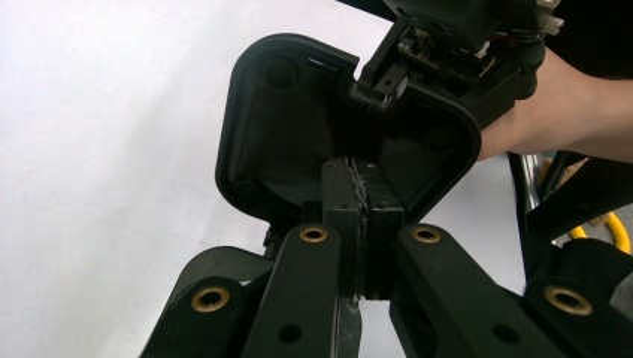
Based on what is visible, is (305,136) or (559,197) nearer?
(305,136)

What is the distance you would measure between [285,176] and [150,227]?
13.9 cm

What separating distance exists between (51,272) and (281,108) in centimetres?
17.4

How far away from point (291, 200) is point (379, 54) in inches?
3.94

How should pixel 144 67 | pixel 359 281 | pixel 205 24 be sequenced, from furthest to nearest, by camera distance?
pixel 205 24 → pixel 144 67 → pixel 359 281

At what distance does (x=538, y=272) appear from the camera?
1.061 feet

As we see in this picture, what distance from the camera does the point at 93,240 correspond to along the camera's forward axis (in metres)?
0.190

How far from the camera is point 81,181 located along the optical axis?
0.205m

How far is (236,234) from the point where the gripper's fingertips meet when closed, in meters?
0.125

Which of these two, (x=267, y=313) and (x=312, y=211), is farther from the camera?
(x=312, y=211)

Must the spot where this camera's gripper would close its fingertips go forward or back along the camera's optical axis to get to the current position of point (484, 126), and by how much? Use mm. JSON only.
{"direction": "forward", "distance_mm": 39}

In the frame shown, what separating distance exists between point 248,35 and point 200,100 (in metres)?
0.097

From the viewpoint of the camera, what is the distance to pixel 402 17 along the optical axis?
15.2cm

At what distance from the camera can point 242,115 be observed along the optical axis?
100 mm

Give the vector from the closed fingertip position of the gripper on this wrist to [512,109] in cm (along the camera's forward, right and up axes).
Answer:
(5.0, 8.9, 4.1)

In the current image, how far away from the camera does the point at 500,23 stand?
0.126m

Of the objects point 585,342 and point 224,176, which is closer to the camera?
point 585,342

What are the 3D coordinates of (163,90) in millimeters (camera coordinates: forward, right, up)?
(255, -120, 70)

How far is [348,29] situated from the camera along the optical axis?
36.0 cm

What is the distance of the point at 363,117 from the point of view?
0.082 m

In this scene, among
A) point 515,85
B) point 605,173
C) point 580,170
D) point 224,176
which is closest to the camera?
point 224,176

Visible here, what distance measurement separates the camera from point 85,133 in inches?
8.70

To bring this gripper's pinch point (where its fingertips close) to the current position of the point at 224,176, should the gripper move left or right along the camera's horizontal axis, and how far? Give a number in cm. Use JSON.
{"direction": "left", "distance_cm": 4.4}

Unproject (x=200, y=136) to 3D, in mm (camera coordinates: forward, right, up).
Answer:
(244, -86, 32)

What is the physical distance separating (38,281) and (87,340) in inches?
1.70

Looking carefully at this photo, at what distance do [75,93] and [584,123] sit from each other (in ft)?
1.106

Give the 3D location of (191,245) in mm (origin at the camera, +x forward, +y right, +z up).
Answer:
(204, -78, -43)
